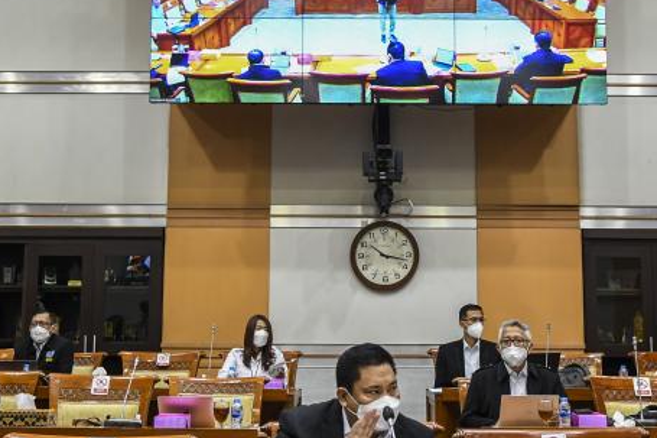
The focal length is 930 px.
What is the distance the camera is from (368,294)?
8.89 meters

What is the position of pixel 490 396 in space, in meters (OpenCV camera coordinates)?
(0.93, 1.02, 5.32)

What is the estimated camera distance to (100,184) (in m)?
9.16

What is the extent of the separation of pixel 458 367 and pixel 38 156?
4.70 m

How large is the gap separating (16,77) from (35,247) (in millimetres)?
1728

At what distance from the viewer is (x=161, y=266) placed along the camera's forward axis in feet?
29.7

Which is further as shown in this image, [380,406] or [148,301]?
[148,301]

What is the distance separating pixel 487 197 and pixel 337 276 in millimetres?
1654

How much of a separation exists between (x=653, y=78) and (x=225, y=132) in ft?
14.0

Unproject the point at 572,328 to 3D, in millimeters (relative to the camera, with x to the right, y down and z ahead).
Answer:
(2324, 1045, 8830)

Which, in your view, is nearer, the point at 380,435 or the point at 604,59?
the point at 380,435

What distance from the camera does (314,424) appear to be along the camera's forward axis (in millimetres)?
2910

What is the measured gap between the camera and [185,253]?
9.00 meters

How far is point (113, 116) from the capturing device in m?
9.24

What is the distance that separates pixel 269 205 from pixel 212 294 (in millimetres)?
1007

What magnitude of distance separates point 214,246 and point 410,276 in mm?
1917

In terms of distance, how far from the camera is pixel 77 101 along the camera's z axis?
926 cm

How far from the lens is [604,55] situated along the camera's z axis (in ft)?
27.0

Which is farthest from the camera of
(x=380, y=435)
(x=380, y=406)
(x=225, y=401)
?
(x=225, y=401)

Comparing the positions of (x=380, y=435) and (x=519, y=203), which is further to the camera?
(x=519, y=203)

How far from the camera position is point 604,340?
8.93 meters

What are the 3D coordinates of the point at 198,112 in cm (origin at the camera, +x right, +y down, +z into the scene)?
(-128, -105, 915)

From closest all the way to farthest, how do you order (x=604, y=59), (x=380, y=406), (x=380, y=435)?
(x=380, y=406) → (x=380, y=435) → (x=604, y=59)
